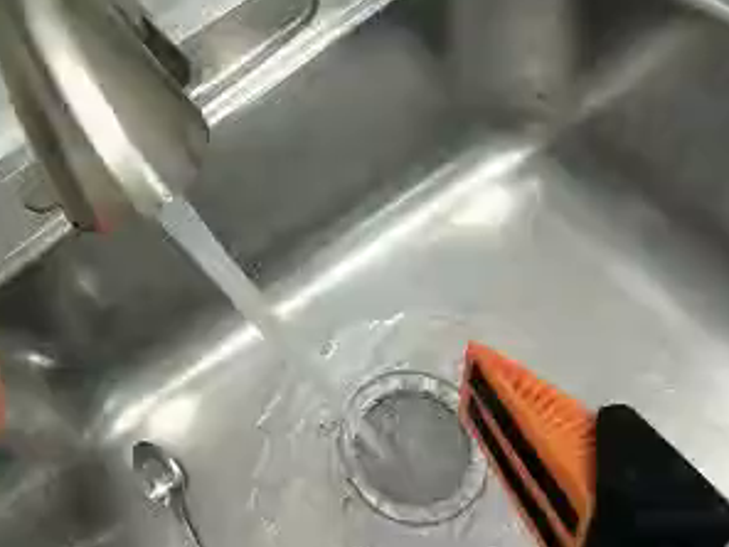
Q: At what distance from the camera does the spot at pixel [501, 23] appear (mm)?
A: The depth of the spot at pixel [501, 23] is 438 mm.
Q: What depth would a depth sensor at the camera report for the spot at pixel [456, 299] (mm)?
A: Relative to the camera, the spot at pixel [456, 299] sits at a depth of 519 mm.
Q: Give me the depth of the spot at pixel [210, 461]. Answer in mm.
A: The distance from the camera to the spot at pixel [210, 461] is 500 mm.
Q: Give me the direct distance from the spot at pixel [210, 461] to the spot at pixel [326, 210]. Answer in mm.
A: The distance from the spot at pixel [210, 461] to the spot at pixel [326, 210] is 236 mm.
